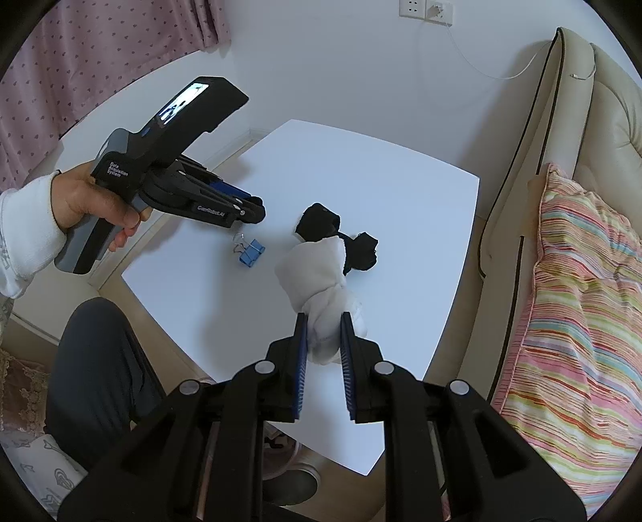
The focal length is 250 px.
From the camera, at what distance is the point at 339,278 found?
0.133 m

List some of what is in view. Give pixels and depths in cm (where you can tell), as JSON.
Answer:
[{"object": "blue binder clip", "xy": [251, 251], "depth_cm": 24.0}, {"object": "cream sofa", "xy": [602, 121]}, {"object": "crumpled white wad", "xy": [317, 265], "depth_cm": 13.4}, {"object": "striped cushion", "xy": [582, 301]}]

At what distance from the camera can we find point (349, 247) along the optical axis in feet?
0.681

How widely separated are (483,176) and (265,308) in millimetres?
929

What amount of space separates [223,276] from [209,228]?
2.92 inches

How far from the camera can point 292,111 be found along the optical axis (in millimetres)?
1008

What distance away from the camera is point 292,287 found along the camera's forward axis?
137mm

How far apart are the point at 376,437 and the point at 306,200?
0.254 m

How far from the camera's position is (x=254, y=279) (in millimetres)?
232

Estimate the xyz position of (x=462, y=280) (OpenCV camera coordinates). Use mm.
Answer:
(470, 67, 729)

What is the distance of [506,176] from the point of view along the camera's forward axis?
62.2cm

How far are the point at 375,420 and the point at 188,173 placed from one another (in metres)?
0.248

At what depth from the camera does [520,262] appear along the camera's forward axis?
1.275 ft

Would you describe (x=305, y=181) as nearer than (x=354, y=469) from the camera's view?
No

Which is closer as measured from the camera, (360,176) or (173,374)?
(360,176)

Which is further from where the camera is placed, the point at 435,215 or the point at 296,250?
the point at 435,215

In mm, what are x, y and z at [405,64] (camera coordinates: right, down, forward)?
(282, -653, 595)

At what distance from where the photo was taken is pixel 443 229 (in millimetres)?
253
